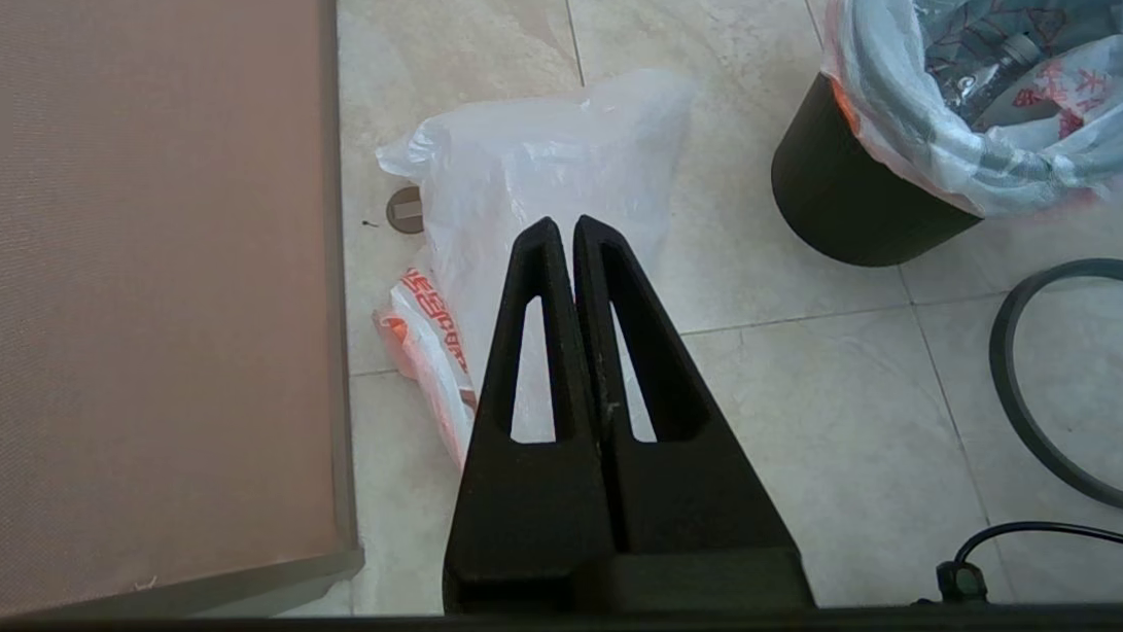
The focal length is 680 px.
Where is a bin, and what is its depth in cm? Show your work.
Pixel: (837, 209)
Edge pixels: (785, 131), (920, 256)
Apparent span = √((920 − 785)² + (256 − 131)²) = 184 px
Actual span ≈ 18.6 cm
Depth = focal length × actual span ÷ apparent span = 680 × 18.6 ÷ 184 = 68.7 cm
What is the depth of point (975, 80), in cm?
64.0
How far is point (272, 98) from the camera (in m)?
0.593
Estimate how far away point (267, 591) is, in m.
0.442
